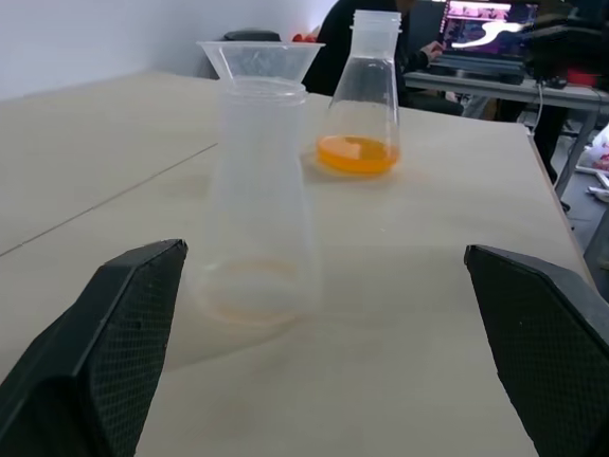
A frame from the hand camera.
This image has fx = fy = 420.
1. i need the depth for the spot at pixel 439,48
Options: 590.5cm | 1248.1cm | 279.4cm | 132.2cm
132.2cm
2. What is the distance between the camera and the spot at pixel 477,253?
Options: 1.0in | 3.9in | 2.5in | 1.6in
3.9in
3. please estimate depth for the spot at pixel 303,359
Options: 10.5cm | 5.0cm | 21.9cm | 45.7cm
21.9cm
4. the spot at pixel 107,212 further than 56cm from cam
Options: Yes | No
No
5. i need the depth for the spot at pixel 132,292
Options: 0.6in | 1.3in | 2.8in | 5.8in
2.8in
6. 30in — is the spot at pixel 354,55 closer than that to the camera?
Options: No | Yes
Yes
